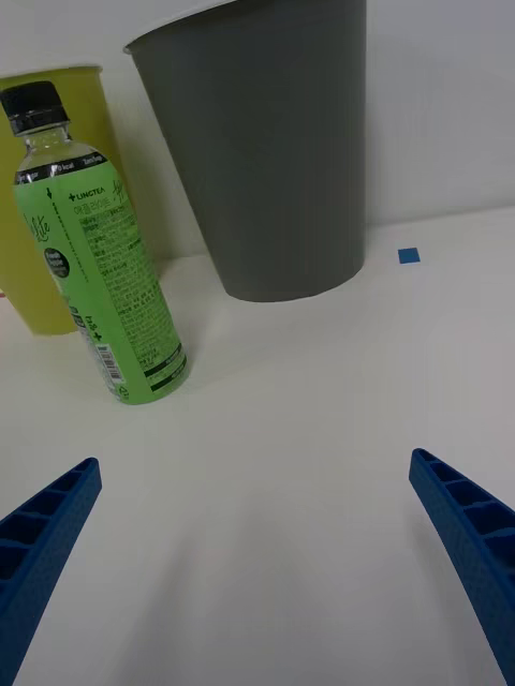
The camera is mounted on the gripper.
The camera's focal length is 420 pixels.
**Question:** Report the depth value at the gray bin at (268, 139). Use cm. No need to be exact.
**Answer:** 32 centimeters

**Question:** Measure how far the spot at pixel (437, 33) and the gray bin at (268, 139) are from each other. Use cm. No need to be exact.
**Answer:** 23 centimeters

**Question:** Can you tell me which is farther away, the light green bin at (24, 273) or the green-labelled plastic bottle at (99, 252)?
**Answer:** the light green bin

**Question:** Which sits in front relative to the camera, the spot at pixel (410, 538) or the spot at pixel (53, 70)?
**Answer:** the spot at pixel (410, 538)

**Question:** Estimate the depth separation of the spot at pixel (437, 33) relative to the spot at pixel (124, 269). Use cm. No need to be exact.
**Answer:** 14 centimeters

**Question:** Is the spot at pixel (276, 614) or is the spot at pixel (348, 30) the farther one from the camera?
**Answer:** the spot at pixel (348, 30)

**Question:** Distance of the spot at pixel (238, 317) from the lens in cm? No need to be exact.
**Answer:** 40 centimeters

